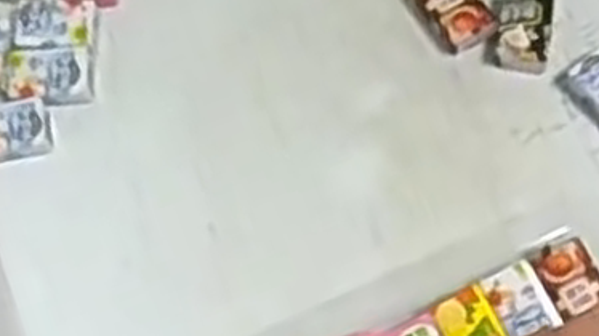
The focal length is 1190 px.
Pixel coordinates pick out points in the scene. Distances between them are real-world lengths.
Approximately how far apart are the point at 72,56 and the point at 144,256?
0.070m

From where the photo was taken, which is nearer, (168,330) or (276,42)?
(168,330)

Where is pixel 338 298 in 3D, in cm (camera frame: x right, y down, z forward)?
(1.2, 3.9, 35.4)

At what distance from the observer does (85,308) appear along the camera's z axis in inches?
13.89

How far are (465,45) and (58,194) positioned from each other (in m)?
0.135

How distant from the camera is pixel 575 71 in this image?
0.368 m

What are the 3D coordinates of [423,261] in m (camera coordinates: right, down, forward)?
(0.037, 0.028, 0.357)

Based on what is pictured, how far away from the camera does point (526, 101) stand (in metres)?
0.375

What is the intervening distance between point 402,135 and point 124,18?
0.099 m

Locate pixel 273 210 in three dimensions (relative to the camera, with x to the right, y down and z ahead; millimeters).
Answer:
(-8, 13, 365)

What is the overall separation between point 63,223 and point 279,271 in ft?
0.221

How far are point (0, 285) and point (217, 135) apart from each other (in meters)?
0.080

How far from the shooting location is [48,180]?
36.9 centimetres

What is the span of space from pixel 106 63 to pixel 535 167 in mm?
140

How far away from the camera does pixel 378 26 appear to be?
38.7 centimetres

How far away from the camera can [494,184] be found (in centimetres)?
36.3

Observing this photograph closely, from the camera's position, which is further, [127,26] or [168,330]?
[127,26]

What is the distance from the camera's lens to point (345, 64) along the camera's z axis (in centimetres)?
38.3

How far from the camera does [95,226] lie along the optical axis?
36.2 cm

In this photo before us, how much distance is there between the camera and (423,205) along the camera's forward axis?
363 millimetres
